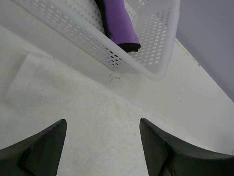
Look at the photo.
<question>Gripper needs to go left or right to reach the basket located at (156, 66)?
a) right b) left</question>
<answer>a</answer>
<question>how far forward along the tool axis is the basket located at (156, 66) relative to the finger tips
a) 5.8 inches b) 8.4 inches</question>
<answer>a</answer>
